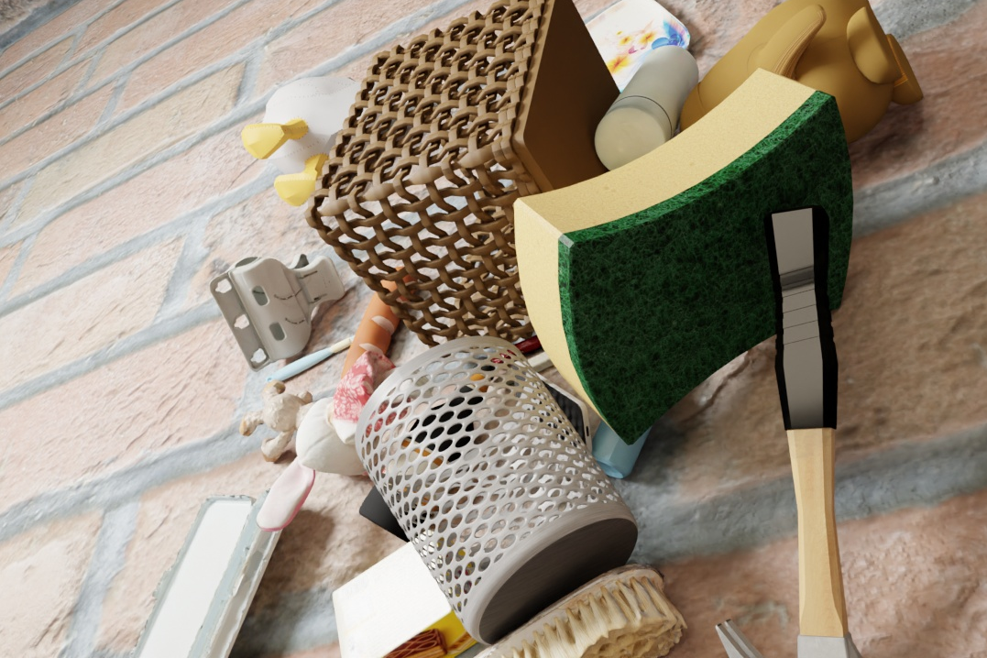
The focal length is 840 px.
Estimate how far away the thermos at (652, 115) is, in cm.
83.9
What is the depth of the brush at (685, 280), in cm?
62.9
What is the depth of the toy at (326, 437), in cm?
78.5
